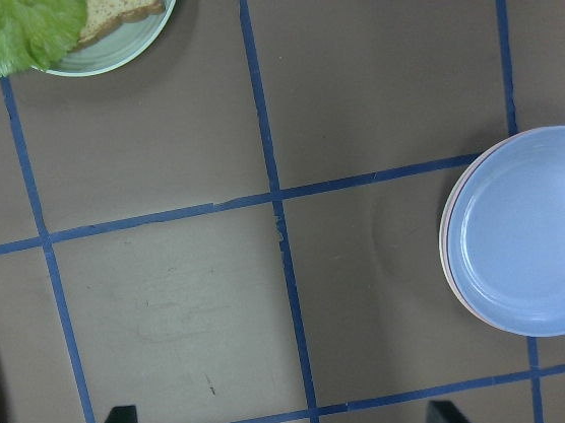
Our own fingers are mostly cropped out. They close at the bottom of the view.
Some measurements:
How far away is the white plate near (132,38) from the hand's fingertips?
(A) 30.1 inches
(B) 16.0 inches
(B)
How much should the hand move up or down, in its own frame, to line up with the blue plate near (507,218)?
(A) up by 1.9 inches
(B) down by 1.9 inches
(A)
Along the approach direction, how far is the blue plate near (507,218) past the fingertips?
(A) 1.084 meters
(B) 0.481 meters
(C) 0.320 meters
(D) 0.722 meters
(C)
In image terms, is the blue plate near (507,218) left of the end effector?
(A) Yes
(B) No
(B)
